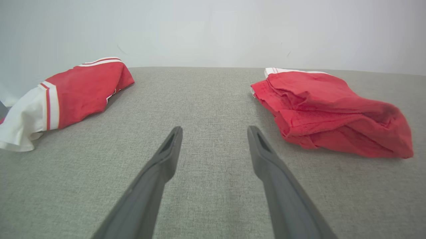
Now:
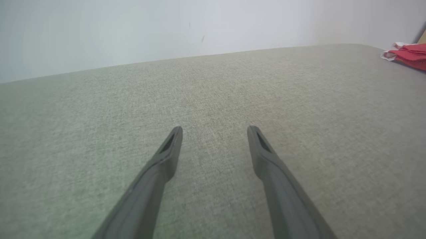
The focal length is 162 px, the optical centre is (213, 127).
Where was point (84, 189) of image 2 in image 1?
[248, 113]
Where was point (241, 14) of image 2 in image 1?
[323, 43]
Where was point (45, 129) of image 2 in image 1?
[221, 92]
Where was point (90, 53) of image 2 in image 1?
[209, 58]
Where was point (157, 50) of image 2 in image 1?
[252, 62]
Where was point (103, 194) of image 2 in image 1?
[256, 116]
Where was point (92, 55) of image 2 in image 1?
[210, 59]
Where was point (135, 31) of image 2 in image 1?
[242, 47]
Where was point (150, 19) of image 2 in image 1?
[254, 40]
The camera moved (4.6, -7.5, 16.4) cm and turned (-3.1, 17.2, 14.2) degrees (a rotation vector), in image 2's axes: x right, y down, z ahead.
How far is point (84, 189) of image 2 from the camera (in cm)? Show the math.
Same point in image 1: (248, 113)
Lens distortion: too large to triangulate
Depth ≈ 9.1 cm
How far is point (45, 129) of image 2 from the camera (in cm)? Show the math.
Same point in image 1: (221, 92)
Lens distortion: too large to triangulate
Depth ≈ 12.6 cm
